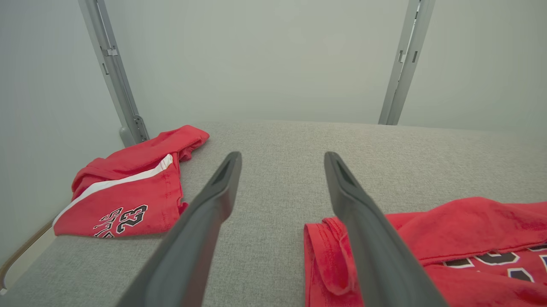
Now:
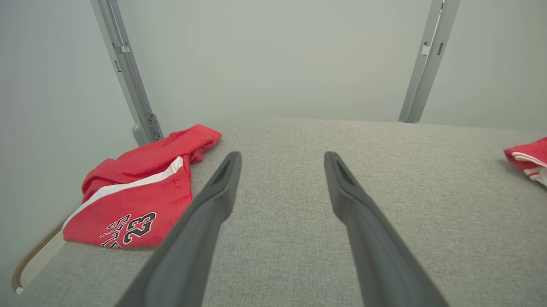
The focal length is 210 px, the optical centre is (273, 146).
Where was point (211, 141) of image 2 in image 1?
[199, 141]
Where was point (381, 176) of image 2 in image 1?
[355, 170]
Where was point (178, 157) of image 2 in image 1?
[168, 155]
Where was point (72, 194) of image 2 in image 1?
[58, 195]
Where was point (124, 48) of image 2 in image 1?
[111, 51]
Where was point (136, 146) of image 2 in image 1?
[124, 146]
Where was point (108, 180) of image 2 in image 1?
[99, 176]
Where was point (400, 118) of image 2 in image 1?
[379, 121]
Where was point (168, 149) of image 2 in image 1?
[157, 147]
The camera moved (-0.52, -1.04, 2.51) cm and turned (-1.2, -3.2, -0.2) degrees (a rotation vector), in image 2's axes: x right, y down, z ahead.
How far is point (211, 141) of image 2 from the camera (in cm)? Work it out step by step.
Match in image 1: (199, 141)
Lens distortion: small
Without the rotation = (199, 141) rotated by (1.2, 3.2, 0.2) degrees = (212, 136)
Parallax in y = 136 - 141 = -5 px, too small to triangulate
Estimated depth ≈ 35.3 cm
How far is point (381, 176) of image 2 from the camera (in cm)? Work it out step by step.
Match in image 1: (355, 170)
Lens distortion: small
Without the rotation = (355, 170) rotated by (1.2, 3.2, 0.2) degrees = (369, 166)
Parallax in x = 369 - 381 = -12 px
Pixels from centre = 369 - 273 = 96 px
Depth = (focal length · move right - pixels from centre · move ahead) / parallax = (210 · (-0.52) - 96 · 2.51) / (-12) = (-109.2 - 240.96) / (-12) = -350.16 / (-12) = 29.2 cm
